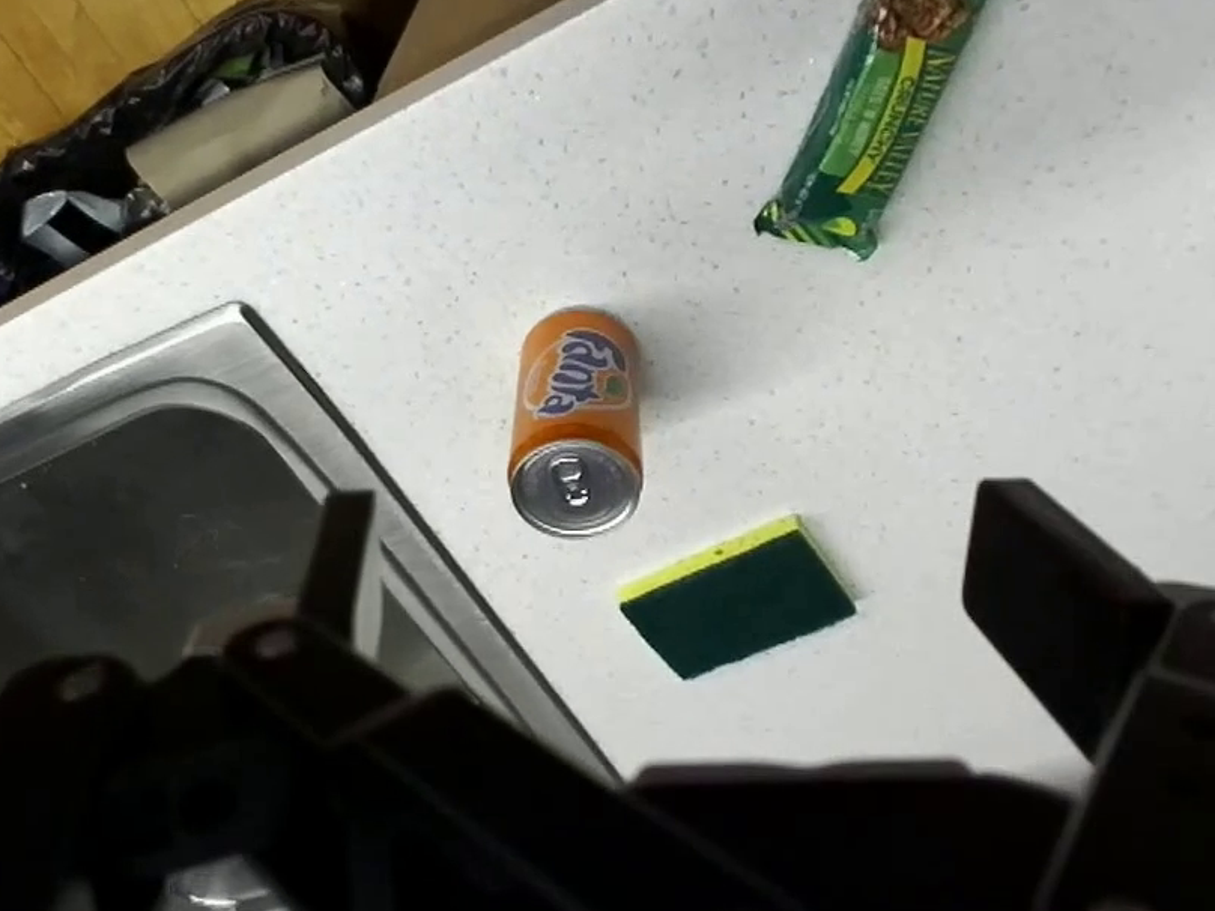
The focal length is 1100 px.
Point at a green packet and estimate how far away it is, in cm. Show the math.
Pixel: (922, 0)
Opposite edges: (831, 75), (929, 119)
Size in the image = sqrt((929 - 831)^2 + (119 - 75)^2) = 107 px
Actual size: about 4.2 cm
Distance from the camera = focal length * actual size / size in the image = 1100 * 4.2 / 107 = 43.2 cm
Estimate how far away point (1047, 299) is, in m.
0.50
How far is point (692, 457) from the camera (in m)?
0.57
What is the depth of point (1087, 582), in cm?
12.7
